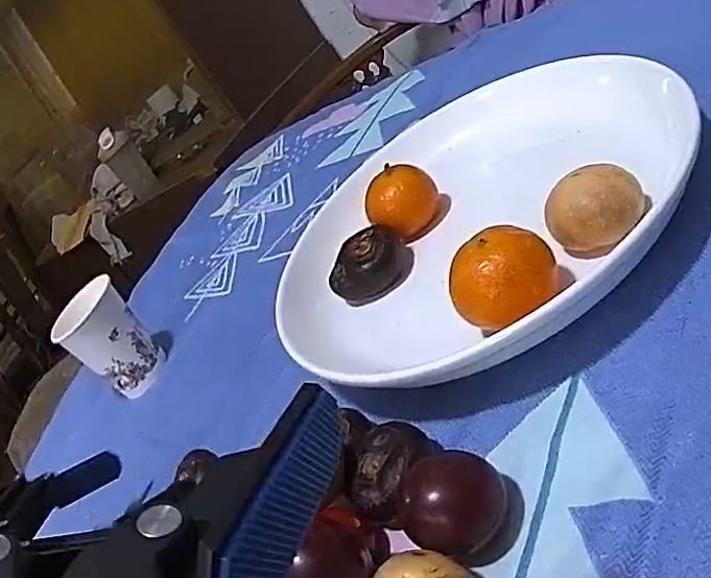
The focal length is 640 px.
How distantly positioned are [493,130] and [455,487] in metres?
0.276

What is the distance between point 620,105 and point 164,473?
0.368 metres

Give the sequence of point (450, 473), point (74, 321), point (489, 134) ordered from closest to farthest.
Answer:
point (450, 473) < point (489, 134) < point (74, 321)

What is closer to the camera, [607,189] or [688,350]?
[688,350]

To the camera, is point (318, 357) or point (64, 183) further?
point (64, 183)

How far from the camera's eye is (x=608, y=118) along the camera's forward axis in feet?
1.131

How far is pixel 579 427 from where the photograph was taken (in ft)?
0.759

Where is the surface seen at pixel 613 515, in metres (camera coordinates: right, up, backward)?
(0.082, -0.079, -0.195)

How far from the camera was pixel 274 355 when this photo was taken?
1.376ft

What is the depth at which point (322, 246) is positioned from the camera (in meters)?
0.420

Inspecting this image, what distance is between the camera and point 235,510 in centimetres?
8.7

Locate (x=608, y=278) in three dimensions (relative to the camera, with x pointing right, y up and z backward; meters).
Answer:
(0.098, 0.004, -0.238)

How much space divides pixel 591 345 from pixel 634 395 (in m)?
0.036

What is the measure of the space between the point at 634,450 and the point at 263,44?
4.634 ft

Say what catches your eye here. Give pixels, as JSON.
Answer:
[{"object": "white plate", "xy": [669, 137]}]

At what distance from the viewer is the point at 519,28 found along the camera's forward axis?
541 millimetres

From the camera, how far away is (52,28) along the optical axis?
1491mm

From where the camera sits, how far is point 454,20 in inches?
44.05
